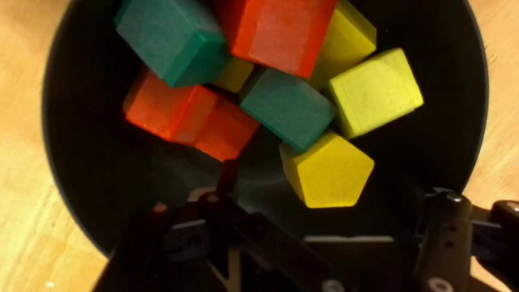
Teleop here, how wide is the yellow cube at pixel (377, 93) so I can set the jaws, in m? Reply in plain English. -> To grasp the yellow cube at pixel (377, 93), the gripper must open about 0.033 m.
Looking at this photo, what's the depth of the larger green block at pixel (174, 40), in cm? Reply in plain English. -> In this image, the depth of the larger green block at pixel (174, 40) is roughly 11.2 cm.
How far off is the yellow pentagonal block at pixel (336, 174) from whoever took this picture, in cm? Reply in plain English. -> The distance from the camera to the yellow pentagonal block at pixel (336, 174) is 13.6 cm.
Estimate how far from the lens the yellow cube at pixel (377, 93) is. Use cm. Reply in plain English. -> The yellow cube at pixel (377, 93) appears at a camera distance of 12.4 cm.
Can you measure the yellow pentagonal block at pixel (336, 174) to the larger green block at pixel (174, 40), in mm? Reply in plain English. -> The straight-line distance between the yellow pentagonal block at pixel (336, 174) and the larger green block at pixel (174, 40) is 89 mm.
